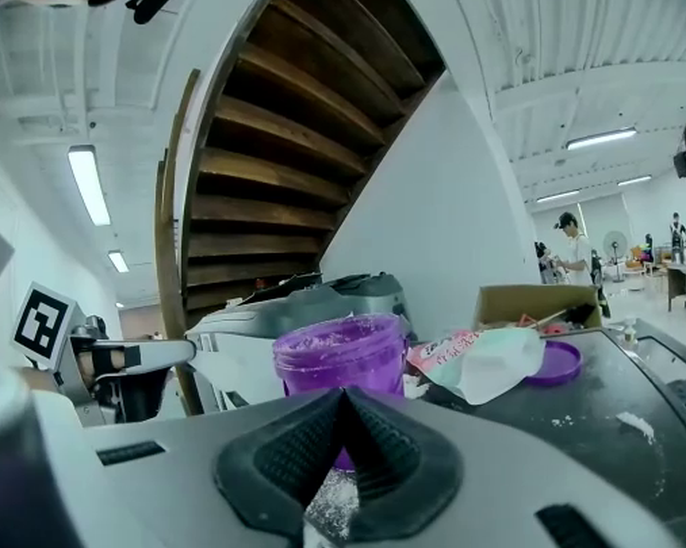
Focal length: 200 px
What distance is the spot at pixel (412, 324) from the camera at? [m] The spot at pixel (412, 324) sits about 1.51 m away.
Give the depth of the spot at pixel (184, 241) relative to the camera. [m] 1.05 m, roughly.
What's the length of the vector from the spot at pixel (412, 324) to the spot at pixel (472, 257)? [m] The distance is about 0.67 m.
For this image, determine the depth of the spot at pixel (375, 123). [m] 1.40 m, roughly.
